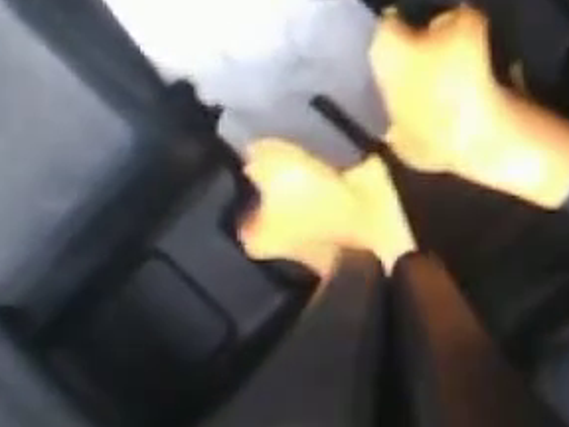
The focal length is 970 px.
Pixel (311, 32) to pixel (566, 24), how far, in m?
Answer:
0.035 metres
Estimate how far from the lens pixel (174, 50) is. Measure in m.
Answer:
0.128 metres
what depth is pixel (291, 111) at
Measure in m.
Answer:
0.129 metres
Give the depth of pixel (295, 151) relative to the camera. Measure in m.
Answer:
0.131 metres
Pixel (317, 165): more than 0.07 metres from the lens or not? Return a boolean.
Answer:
true
